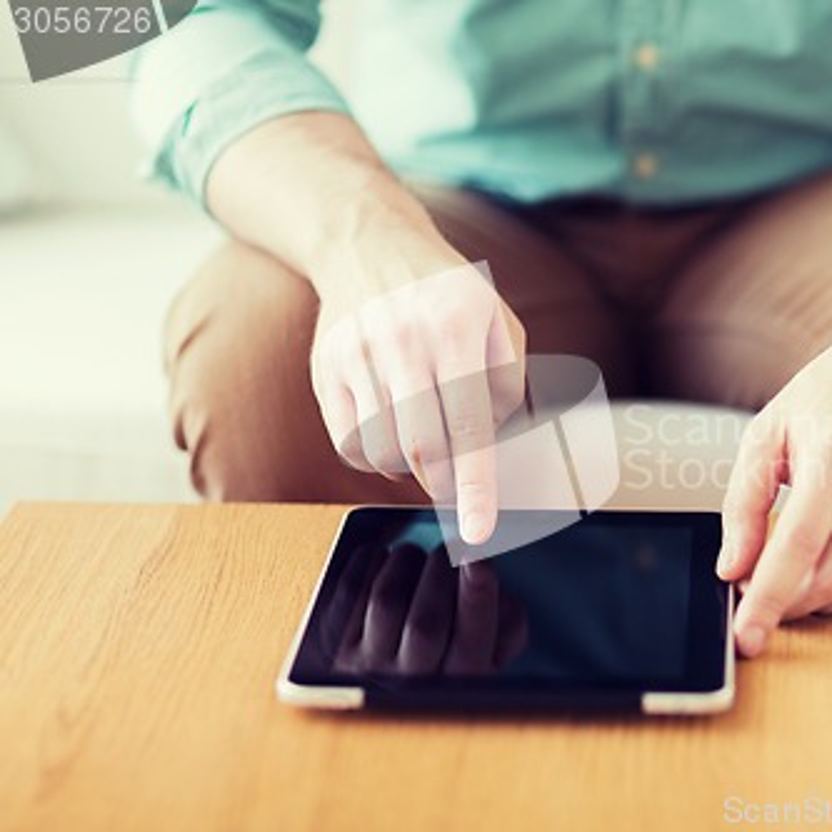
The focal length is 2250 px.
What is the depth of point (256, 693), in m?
1.003
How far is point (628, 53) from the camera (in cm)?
152.3
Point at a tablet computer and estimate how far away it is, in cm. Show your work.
Pixel: (518, 618)
Opposite edges: (303, 623), (728, 608)
Size in pixels = √((728 − 303)² + (623 − 608)²) = 425 px
True size ≈ 19.6 cm
Distance from the camera = focal length × true size ÷ size in pixels = 2250 × 19.6 ÷ 425 = 103.8 cm
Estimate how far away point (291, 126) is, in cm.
136.4
